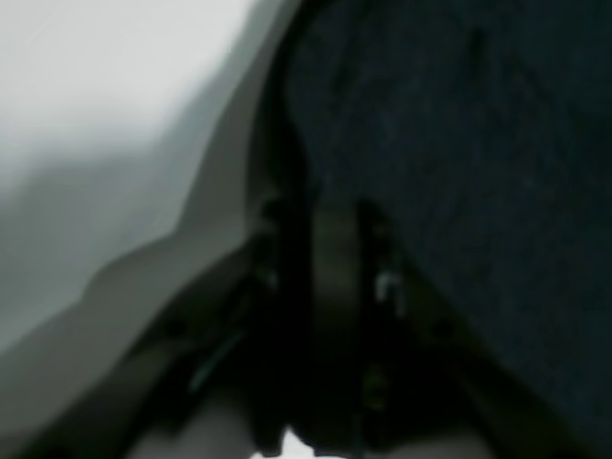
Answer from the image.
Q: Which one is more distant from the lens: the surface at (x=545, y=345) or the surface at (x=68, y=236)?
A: The surface at (x=545, y=345)
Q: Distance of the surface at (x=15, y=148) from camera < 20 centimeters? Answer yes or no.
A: Yes
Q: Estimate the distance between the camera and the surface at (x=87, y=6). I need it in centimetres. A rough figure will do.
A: 12 centimeters
